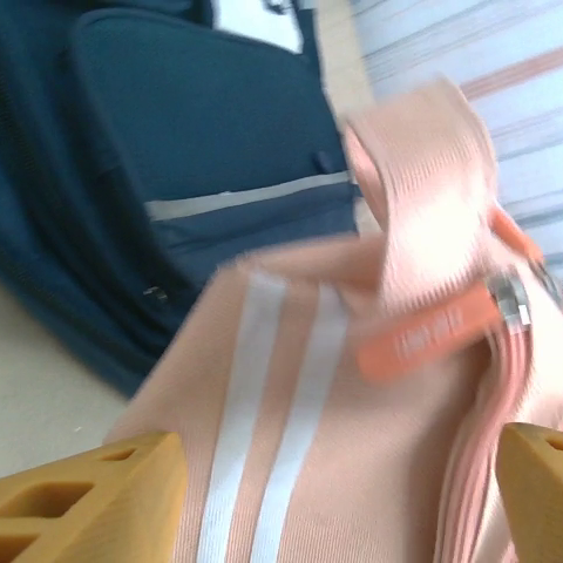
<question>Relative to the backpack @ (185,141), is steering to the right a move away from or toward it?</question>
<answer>Away from</answer>
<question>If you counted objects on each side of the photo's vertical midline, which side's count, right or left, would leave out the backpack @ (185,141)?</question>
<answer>Right</answer>
